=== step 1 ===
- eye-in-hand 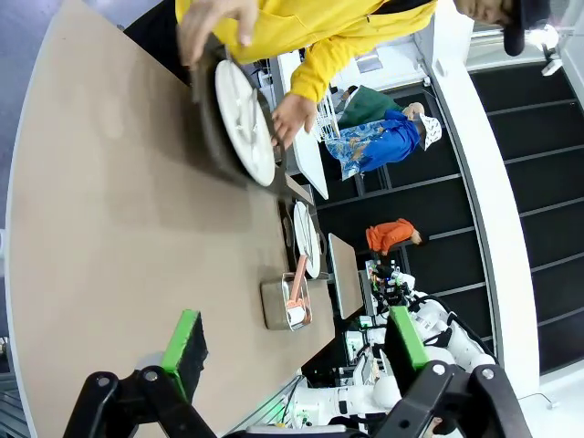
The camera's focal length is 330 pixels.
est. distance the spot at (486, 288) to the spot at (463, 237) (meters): 0.7
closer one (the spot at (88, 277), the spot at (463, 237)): spot at (88, 277)
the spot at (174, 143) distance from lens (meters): 0.5
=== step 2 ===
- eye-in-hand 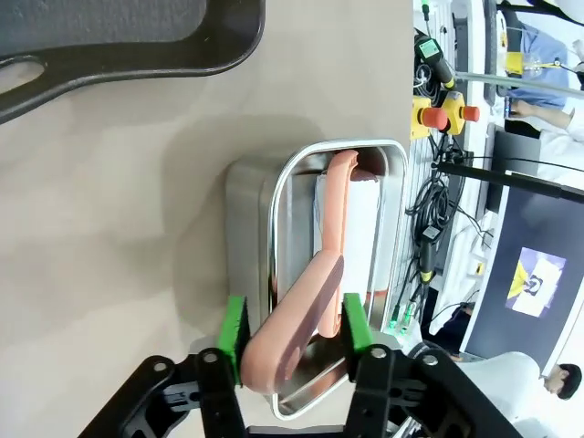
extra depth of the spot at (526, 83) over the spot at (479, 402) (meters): 0.5
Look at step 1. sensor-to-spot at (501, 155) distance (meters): 3.3
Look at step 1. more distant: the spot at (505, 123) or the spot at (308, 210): spot at (505, 123)
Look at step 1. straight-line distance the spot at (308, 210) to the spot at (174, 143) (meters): 0.7
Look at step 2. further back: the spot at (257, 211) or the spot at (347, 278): spot at (347, 278)
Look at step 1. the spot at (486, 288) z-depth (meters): 3.4
